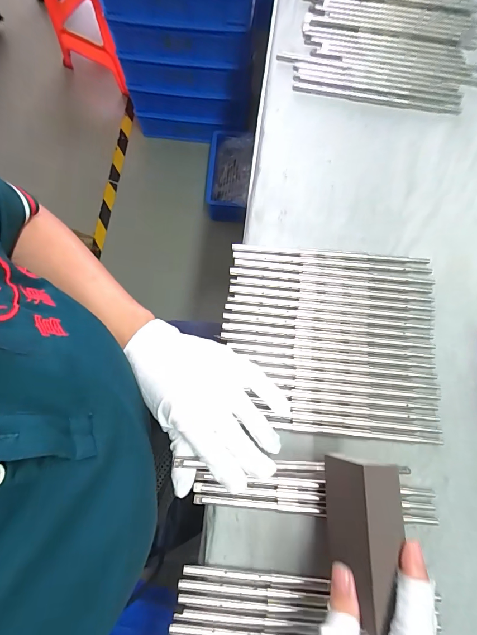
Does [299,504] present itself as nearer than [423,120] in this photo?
Yes

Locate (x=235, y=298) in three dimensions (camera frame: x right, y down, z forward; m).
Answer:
(-0.003, -0.020, 0.337)

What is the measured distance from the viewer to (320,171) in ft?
1.253

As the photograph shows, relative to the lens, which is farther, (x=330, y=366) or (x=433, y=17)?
(x=433, y=17)

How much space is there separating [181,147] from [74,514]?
1.329m

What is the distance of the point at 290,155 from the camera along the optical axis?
0.390m

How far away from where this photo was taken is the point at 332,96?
41.7 cm

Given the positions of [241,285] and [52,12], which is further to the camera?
[52,12]

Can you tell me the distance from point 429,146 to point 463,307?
0.205 metres

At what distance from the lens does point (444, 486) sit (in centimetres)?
30.1

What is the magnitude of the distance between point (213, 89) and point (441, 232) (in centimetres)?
97.8

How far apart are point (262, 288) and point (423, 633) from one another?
26.9 cm

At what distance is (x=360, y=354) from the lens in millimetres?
327

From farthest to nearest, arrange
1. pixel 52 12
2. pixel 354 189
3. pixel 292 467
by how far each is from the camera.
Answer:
pixel 52 12 > pixel 354 189 > pixel 292 467

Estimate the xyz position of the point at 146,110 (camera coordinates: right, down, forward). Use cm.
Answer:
(-32.5, -73.2, 116.8)

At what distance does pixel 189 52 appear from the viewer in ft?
3.148

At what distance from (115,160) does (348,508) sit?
1359 millimetres

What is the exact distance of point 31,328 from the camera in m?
0.192

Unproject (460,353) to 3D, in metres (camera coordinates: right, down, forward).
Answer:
(0.225, 0.037, 0.336)

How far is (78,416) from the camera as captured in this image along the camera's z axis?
19.9 centimetres

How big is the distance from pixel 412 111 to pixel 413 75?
0.178ft

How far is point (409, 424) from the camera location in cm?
31.3

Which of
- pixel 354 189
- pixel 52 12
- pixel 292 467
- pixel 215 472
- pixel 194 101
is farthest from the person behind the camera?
pixel 52 12
